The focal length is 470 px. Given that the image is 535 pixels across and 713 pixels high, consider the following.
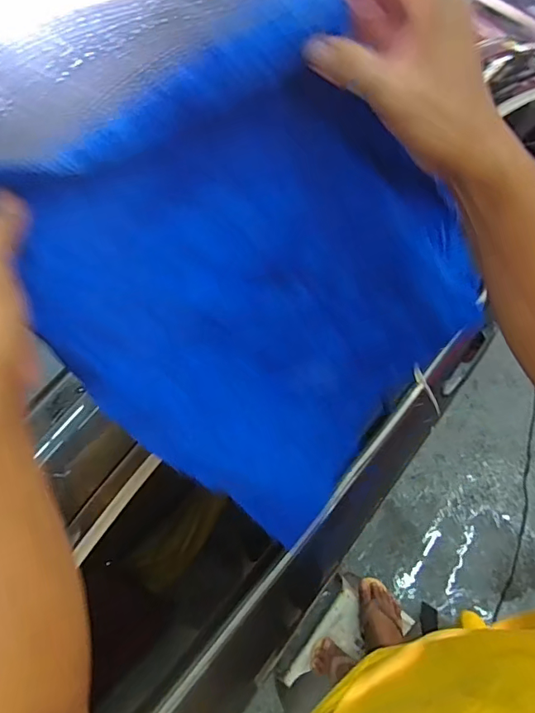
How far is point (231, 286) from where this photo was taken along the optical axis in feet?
1.20

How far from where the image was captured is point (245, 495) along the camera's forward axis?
41.0cm

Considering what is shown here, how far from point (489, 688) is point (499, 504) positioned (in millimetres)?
1798

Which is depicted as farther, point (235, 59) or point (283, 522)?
point (283, 522)

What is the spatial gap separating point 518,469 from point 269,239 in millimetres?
1873

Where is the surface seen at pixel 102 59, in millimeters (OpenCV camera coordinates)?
(-238, -431, 665)

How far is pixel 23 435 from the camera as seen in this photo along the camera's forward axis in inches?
11.52

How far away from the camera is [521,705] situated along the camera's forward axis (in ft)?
0.77

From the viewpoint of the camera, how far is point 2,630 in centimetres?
26.6

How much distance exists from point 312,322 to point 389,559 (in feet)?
5.20

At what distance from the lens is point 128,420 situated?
35.6 cm

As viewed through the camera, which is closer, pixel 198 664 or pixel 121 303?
pixel 121 303

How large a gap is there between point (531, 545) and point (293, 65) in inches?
77.72

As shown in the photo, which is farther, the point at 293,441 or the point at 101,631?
the point at 101,631

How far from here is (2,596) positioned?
267 mm

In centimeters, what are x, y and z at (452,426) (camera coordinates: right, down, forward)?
(80.4, 30.1, 201.9)

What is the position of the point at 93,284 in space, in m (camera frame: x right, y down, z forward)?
(-0.119, -0.050, 0.318)

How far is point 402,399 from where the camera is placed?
2.981 ft

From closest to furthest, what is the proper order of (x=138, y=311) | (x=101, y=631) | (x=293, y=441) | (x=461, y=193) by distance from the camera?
(x=461, y=193)
(x=138, y=311)
(x=293, y=441)
(x=101, y=631)

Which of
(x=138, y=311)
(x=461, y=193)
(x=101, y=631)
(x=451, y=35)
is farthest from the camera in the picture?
(x=101, y=631)

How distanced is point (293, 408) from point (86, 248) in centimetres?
22.1

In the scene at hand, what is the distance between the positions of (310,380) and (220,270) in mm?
139

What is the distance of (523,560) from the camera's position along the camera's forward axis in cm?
174.1
